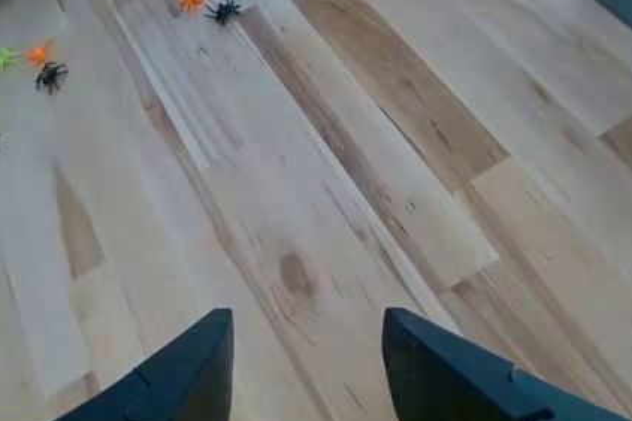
Input: Panning which way, right or left, would be sensible if you want the orange spider at (x=191, y=0) centred in the shot?
A: right
B: left
Output: B
Input: Suppose a toy car drives from the orange spider at (x=191, y=0) straight to the photo's right side. Does it have to cross the middle of the photo?
A: no
B: yes
Output: B
